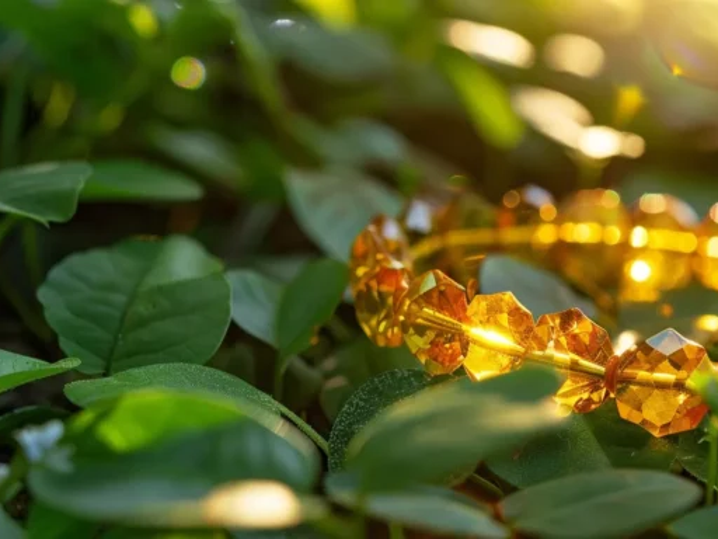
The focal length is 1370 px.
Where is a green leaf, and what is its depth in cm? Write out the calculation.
Location: (178, 479)
Edge pixels: (34, 496), (316, 462)
Size in pixels = √((316 - 34)² + (496 - 462)²) = 284 px
Actual size ≈ 2.6 cm
Depth = focal length × actual size / size in pixels = 1370 × 2.6 / 284 = 12.5 cm
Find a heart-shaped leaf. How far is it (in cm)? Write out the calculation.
Location: (138, 305)
Edge pixels: (45, 309), (229, 299)
Size in pixels = √((229 - 45)² + (309 - 299)²) = 184 px
Actual size ≈ 2.3 cm
Depth = focal length × actual size / size in pixels = 1370 × 2.3 / 184 = 17.1 cm
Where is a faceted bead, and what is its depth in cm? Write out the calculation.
Location: (661, 397)
Edge pixels: (656, 435), (666, 330)
Size in pixels = √((666 - 656)² + (435 - 330)²) = 105 px
Actual size ≈ 1.3 cm
Depth = focal length × actual size / size in pixels = 1370 × 1.3 / 105 = 17.0 cm
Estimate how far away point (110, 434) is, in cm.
13.2
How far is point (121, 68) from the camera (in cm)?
23.8
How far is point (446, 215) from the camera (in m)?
0.23
